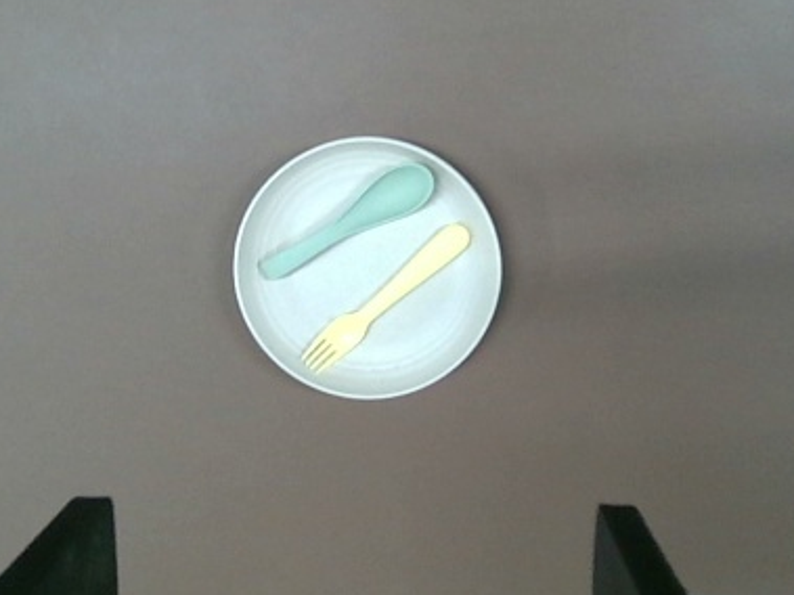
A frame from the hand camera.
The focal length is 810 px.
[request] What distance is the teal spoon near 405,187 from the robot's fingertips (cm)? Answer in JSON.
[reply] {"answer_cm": 44.7}
